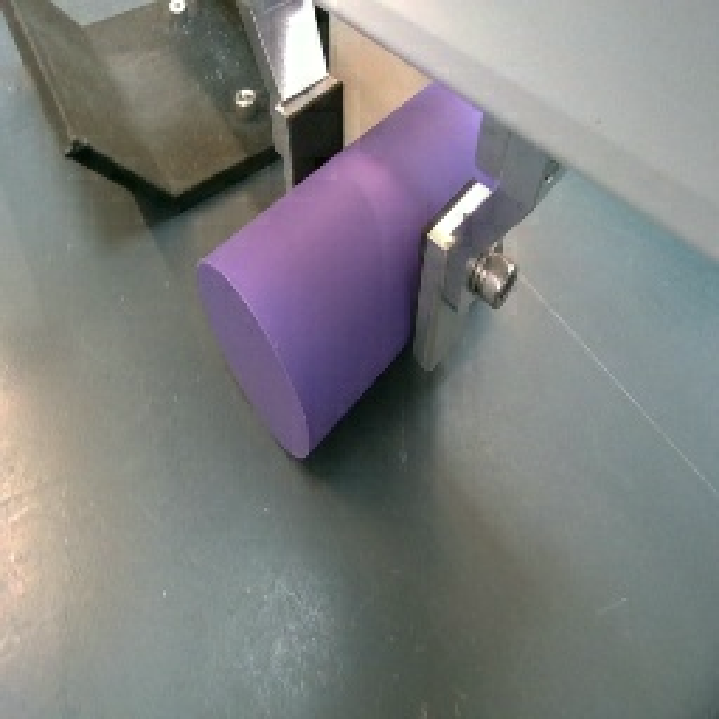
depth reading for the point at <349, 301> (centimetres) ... 12
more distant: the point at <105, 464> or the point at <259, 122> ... point at <259, 122>
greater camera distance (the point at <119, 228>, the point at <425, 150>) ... point at <119, 228>
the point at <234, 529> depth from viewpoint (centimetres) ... 13
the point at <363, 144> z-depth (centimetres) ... 14
